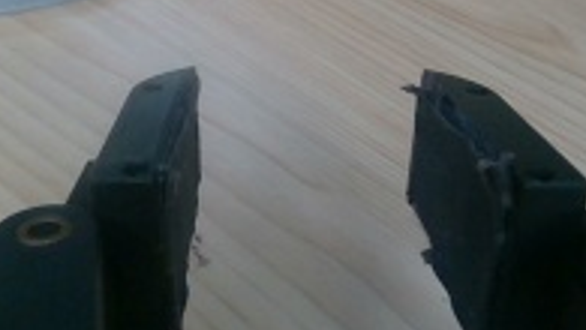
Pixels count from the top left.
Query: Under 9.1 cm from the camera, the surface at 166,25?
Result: No
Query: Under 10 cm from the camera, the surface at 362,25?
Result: No
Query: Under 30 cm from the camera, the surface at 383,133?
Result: Yes
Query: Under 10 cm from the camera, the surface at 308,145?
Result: No
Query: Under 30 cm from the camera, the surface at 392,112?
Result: Yes
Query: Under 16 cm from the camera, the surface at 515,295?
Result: Yes
